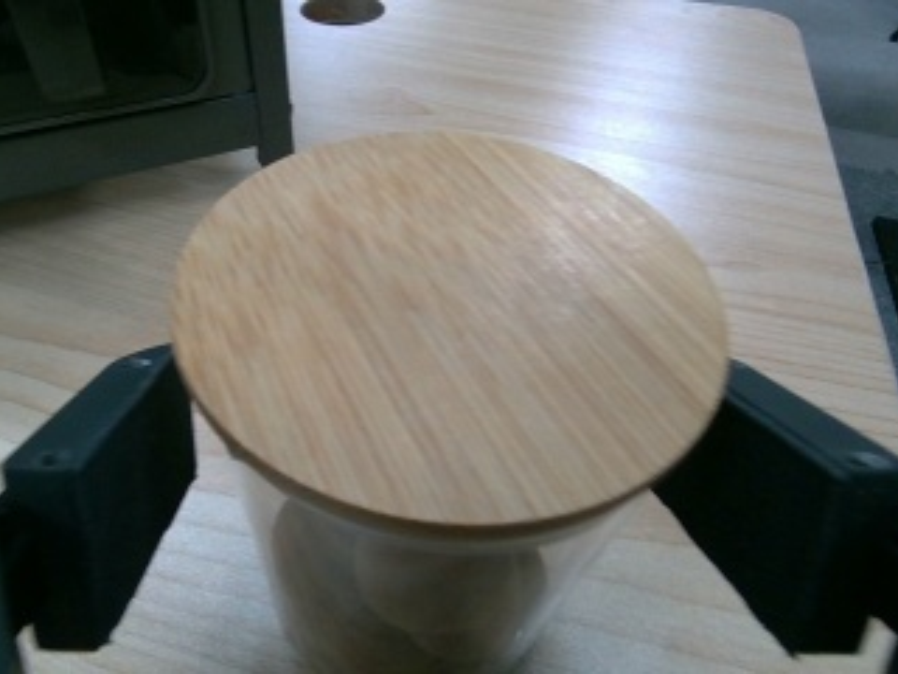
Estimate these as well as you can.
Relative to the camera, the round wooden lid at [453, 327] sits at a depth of 7 cm.
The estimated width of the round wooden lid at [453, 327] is 6 cm.
